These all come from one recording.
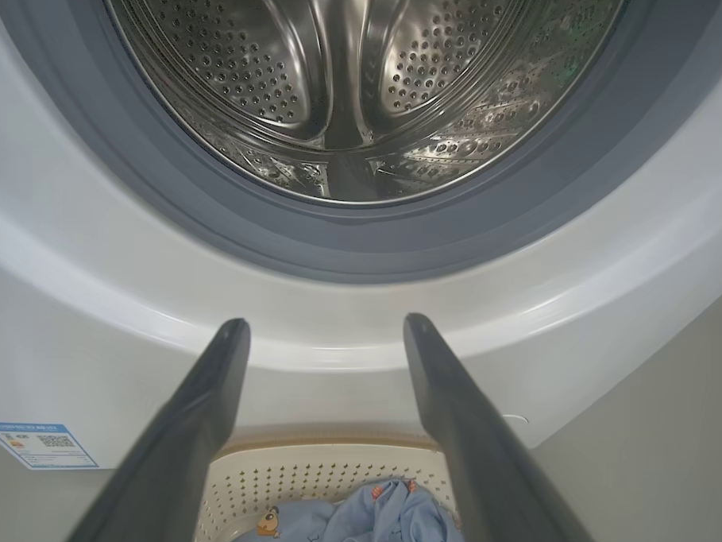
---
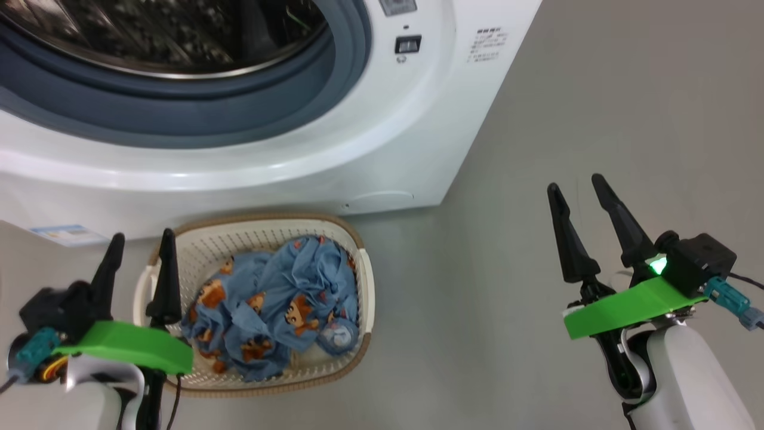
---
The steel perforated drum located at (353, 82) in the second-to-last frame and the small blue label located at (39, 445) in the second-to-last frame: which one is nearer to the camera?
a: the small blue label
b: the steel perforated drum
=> a
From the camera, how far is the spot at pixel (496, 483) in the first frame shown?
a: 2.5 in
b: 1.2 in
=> a
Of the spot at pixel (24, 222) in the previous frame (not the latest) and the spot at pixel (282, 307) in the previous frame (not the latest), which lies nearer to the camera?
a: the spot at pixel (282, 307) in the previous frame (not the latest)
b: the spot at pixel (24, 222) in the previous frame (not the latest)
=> b
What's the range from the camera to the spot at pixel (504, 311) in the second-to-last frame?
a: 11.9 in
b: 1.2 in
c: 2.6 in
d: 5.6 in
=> a
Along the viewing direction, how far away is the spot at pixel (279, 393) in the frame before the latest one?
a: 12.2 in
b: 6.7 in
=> a
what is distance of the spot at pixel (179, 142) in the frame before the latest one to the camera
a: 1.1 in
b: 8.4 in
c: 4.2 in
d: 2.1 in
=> b
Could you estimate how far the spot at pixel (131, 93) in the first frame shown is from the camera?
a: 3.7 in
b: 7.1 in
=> b
